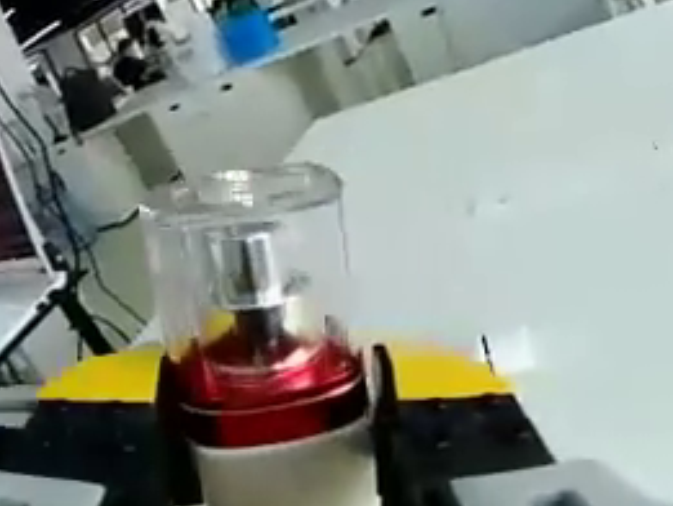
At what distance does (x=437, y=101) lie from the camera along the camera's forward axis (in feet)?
3.40

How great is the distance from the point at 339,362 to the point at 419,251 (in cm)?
54.0

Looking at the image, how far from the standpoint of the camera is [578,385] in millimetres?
379

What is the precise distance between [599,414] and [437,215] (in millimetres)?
379

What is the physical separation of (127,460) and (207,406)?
3.0cm

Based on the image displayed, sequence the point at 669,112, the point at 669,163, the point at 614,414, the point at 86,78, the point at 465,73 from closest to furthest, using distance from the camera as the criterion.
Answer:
the point at 614,414 < the point at 669,163 < the point at 669,112 < the point at 465,73 < the point at 86,78

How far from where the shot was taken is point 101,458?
7.0 cm

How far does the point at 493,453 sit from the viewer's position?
78 millimetres

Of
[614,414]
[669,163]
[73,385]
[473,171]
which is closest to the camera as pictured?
[73,385]

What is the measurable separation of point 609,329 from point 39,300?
2.020 feet

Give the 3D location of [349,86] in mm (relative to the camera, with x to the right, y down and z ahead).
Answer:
(90, -1067, 3388)

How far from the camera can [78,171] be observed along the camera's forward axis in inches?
138.65

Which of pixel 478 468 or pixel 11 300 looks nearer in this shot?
pixel 478 468

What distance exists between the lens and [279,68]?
2.81 meters

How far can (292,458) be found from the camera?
10.2 cm

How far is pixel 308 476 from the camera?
103mm

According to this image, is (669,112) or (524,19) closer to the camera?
(669,112)

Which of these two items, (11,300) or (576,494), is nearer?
(576,494)

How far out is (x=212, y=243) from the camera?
9.1cm

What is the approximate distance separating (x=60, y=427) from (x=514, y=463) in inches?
2.65

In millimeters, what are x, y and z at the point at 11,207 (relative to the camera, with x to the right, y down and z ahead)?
(-410, -37, 605)

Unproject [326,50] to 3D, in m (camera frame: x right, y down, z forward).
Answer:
(-0.055, -1.249, 3.201)

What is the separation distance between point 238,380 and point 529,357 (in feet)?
1.24
